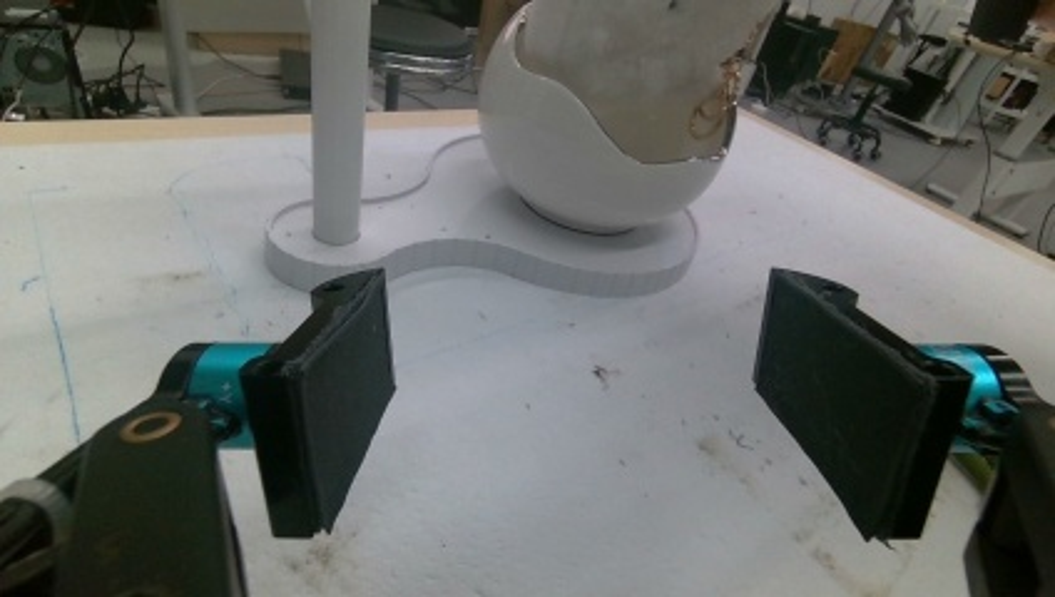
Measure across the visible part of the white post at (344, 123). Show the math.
Physical size ≈ 1.9 cm
Endpoints: (314, 123), (364, 123)
Size in the image = 364 - 314 = 50 px
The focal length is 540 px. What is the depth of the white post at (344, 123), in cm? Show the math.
Depth = focal length × physical size / size in the image = 540 × 1.9 / 50 = 20.5 cm
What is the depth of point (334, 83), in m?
0.201
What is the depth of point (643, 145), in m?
0.258
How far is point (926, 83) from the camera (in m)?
3.815
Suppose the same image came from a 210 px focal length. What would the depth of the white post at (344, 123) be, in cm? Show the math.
Depth = focal length × physical size / size in the image = 210 × 1.9 / 50 = 8.0 cm
